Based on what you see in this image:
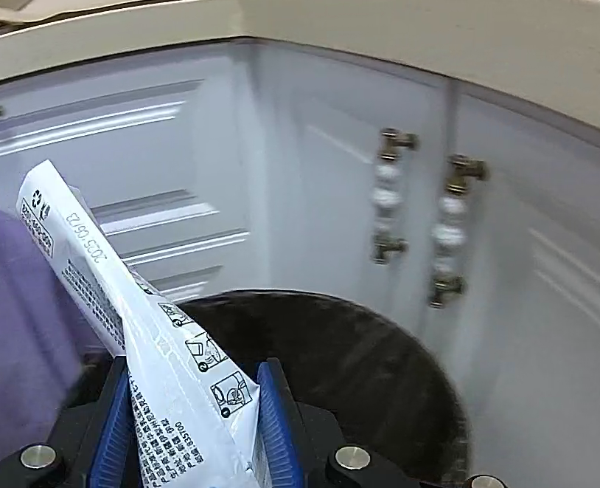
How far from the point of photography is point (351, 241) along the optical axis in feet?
1.634

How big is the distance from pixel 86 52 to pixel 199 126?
0.200 metres

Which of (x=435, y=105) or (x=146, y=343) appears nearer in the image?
(x=146, y=343)

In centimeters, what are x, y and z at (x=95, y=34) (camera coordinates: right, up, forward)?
(-25.0, 27.6, 49.9)

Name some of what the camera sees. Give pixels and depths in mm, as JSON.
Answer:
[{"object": "white pouch", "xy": [157, 367], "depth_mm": 106}, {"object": "black-lined trash bin", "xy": [404, 367], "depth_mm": 334}, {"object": "beige counter", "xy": [345, 5], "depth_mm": 339}]

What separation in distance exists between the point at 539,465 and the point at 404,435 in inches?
4.36

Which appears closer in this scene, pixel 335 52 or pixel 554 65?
pixel 554 65

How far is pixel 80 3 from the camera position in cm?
57.6

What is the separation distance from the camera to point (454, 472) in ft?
0.777

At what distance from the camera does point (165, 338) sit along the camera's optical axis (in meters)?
0.110

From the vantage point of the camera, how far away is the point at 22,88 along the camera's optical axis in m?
0.497

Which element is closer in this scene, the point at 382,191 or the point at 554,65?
the point at 554,65

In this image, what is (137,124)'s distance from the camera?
0.599m

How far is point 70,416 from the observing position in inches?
3.26

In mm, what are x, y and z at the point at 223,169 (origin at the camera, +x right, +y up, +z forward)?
(-116, 116, 692)

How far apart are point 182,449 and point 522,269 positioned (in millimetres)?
255

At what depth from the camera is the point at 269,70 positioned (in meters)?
0.597

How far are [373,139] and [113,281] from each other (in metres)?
0.336
